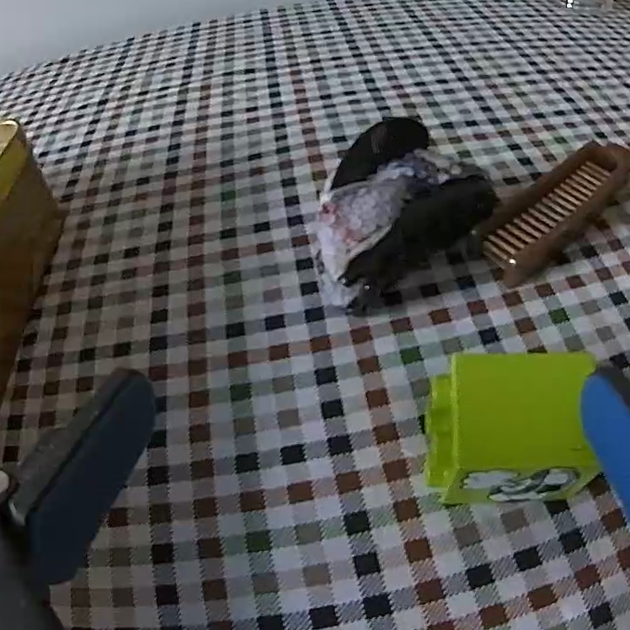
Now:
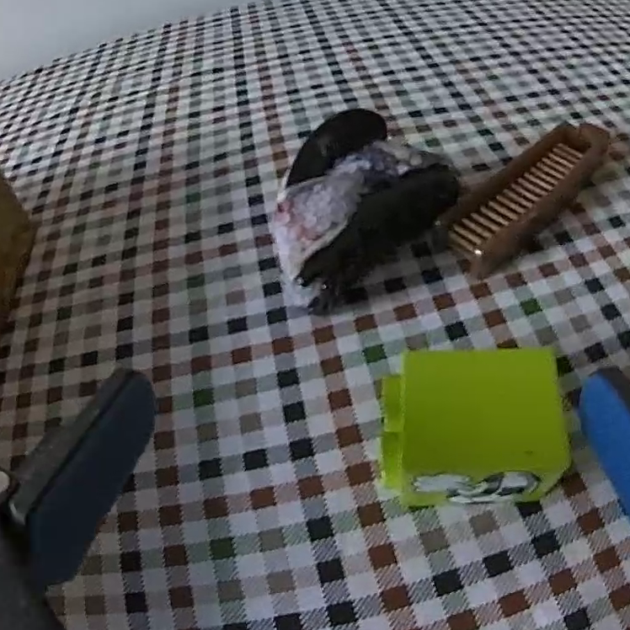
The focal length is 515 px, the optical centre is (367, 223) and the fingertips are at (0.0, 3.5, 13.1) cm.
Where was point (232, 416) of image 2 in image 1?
[269, 411]
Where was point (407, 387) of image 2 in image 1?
[459, 387]
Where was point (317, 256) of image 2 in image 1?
[361, 258]
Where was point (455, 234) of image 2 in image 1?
[490, 243]
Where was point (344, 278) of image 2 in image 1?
[386, 280]
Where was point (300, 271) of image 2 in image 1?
[344, 272]
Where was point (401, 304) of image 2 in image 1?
[436, 308]
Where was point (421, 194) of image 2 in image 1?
[461, 204]
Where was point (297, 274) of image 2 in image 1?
[341, 275]
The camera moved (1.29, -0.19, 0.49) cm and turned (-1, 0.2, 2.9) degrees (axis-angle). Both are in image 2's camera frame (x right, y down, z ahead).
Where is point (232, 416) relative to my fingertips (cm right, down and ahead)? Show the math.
Match in image 1: (269, 411)
Lens distortion: too large to triangulate
Depth by eye ~ 14.0 cm
Right of the camera ~ -4.0 cm
Down from the camera ~ 5.7 cm
Offset = (right, down, depth) - fingertips = (-4.0, 5.7, 14.0) - (0.0, 3.5, 13.1) = (-4.0, 2.2, 0.9) cm
Would the fingertips close on that exact spot? no
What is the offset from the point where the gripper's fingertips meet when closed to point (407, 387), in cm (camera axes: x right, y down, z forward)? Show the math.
Match in image 1: (459, 387)
Lens distortion: small
Corrected for the turn = (459, 387) rotated by (1, -0.2, -2.9) degrees = (465, 372)
Shift in x = 465 - 407 = 58 px
Pixels from centre = 465 - 367 = 98 px
Depth = (focal length * move right - pixels from centre * move ahead) / shift = (515 * 1.29 - 98 * 0.49) / 58 = (664.35 - 48.02) / 58 = 616.33 / 58 = 10.6 cm
Right of the camera = (x - centre x) * depth / focal length = (407 - 367) * 10.6 / 515 = 0.8 cm
Down from the camera = (y - centre y) * depth / focal length = (387 - 223) * 10.6 / 515 = 3.4 cm
Offset = (right, down, depth) - fingertips = (0.8, 3.4, 10.6) - (0.0, 3.5, 13.1) = (0.8, -0.1, -2.5) cm
Would the fingertips close on that exact spot? yes
